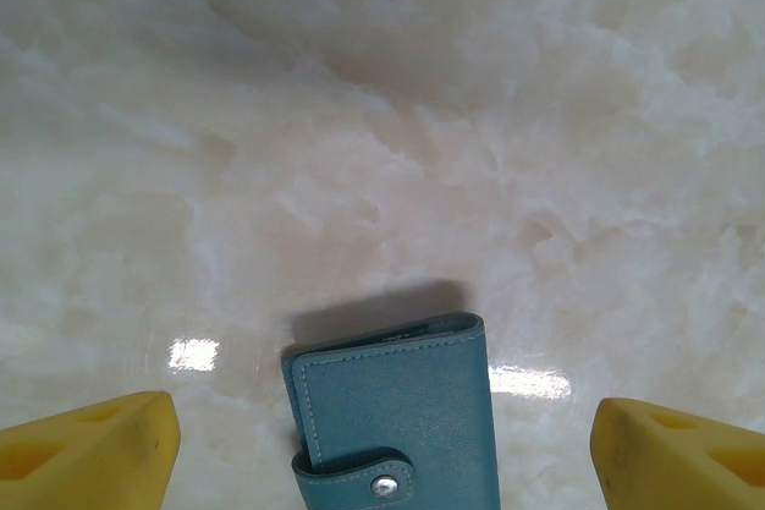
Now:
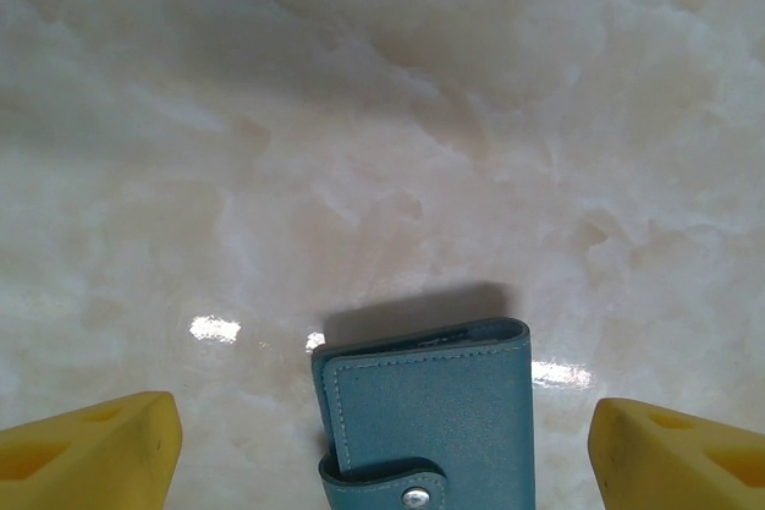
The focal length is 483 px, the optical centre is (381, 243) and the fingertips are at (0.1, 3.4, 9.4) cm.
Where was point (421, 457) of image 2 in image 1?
[387, 446]
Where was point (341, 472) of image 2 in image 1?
[313, 466]
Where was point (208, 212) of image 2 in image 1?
[178, 222]
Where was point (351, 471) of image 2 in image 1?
[322, 464]
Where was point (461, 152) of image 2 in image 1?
[413, 159]
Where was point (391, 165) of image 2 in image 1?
[349, 173]
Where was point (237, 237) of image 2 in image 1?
[207, 245]
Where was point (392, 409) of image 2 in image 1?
[358, 401]
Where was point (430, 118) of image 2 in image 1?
[383, 129]
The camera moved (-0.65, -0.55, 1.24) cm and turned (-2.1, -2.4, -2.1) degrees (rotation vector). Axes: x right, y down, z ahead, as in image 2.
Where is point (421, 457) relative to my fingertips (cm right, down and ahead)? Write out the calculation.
In image 1: (387, 446)
Lens distortion: small
With the camera's turn undone = (387, 446) rotated by (2.1, 2.4, 2.1) degrees = (400, 426)
Shift in y = 426 − 457 = -31 px
Pixels from centre = 426 − 243 = 183 px
Depth = (focal length × move down − pixels from centre × move ahead) ÷ shift = (483 × (-0.55) − 183 × 1.24) ÷ (-31) = (-265.65 − 226.92) ÷ (-31) = -492.57 ÷ (-31) = 15.9 cm
Right of the camera = (x − centre x) × depth ÷ focal length = (421 − 381) × 15.9 ÷ 483 = 1.3 cm
Down from the camera = (y − centre y) × depth ÷ focal length = (457 − 243) × 15.9 ÷ 483 = 7.0 cm
From the fingertips = (right, down, depth) − fingertips = (1.3, 7.0, 15.9) − (0.1, 3.4, 9.4) = (1.2, 3.6, 6.5) cm
Between the fingers? no
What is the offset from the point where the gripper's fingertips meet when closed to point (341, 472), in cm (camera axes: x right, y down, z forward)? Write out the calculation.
In image 1: (313, 466)
Lens distortion: small
With the camera's turn undone = (313, 466) rotated by (2.1, 2.4, 2.1) degrees = (327, 442)
Shift in y = 442 − 472 = -30 px
Pixels from centre = 442 − 243 = 199 px
Depth = (focal length × move down − pixels from centre × move ahead) ÷ shift = (483 × (-0.55) − 199 × 1.24) ÷ (-30) = (-265.65 − 246.76) ÷ (-30) = -512.41 ÷ (-30) = 17.1 cm
Right of the camera = (x − centre x) × depth ÷ focal length = (341 − 381) × 17.1 ÷ 483 = -1.4 cm
Down from the camera = (y − centre y) × depth ÷ focal length = (472 − 243) × 17.1 ÷ 483 = 8.1 cm
From the fingertips = (right, down, depth) − fingertips = (-1.4, 8.1, 17.1) − (0.1, 3.4, 9.4) = (-1.5, 4.7, 7.7) cm
Between the fingers? no
